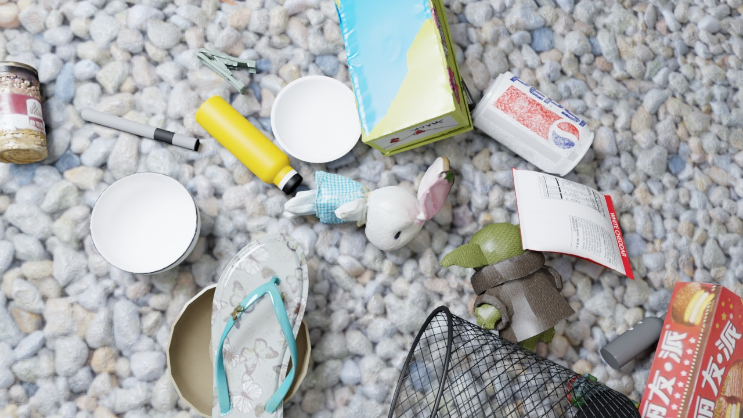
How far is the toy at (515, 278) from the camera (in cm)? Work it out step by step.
Edges: (472, 236), (551, 342)
Real size ≈ 15.4 cm
Size in the image = √((551 − 472)² + (342 − 236)²) = 132 px
Focal length ≈ 530 px
Distance from the camera = focal length × real size ÷ size in the image = 530 × 15.4 ÷ 132 = 61.8 cm
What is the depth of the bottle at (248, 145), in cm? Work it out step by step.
Edges: (202, 103), (296, 188)
Real size ≈ 15.3 cm
Size in the image = √((296 − 202)² + (188 − 103)²) = 127 px
Distance from the camera = focal length × real size ÷ size in the image = 530 × 15.3 ÷ 127 = 63.9 cm
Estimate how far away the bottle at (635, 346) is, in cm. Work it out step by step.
Edges: (605, 360), (663, 318)
Real size ≈ 8.9 cm
Size in the image = √((663 − 605)² + (360 − 318)²) = 72 px
Distance from the camera = focal length × real size ÷ size in the image = 530 × 8.9 ÷ 72 = 65.5 cm
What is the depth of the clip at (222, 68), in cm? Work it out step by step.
Edges: (197, 51), (245, 89)
Real size ≈ 7.7 cm
Size in the image = √((245 − 197)² + (89 − 51)²) = 61 px
Distance from the camera = focal length × real size ÷ size in the image = 530 × 7.7 ÷ 61 = 66.9 cm
